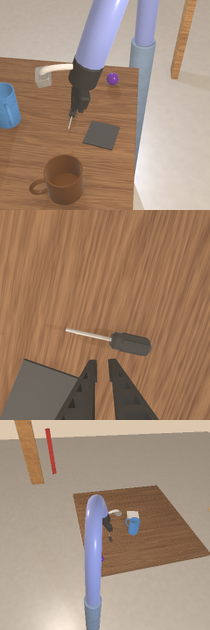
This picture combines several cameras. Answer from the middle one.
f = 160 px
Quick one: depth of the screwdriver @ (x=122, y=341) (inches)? Estimated at 6.3 in.
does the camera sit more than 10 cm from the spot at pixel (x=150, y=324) yes
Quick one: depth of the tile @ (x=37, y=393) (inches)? 6.9 in from the camera.
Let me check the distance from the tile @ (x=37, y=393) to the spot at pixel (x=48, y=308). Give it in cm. Around 9.3 cm, point to point.
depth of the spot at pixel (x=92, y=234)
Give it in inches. 6.1 in from the camera.
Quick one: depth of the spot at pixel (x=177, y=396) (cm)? It's 20.2 cm away.
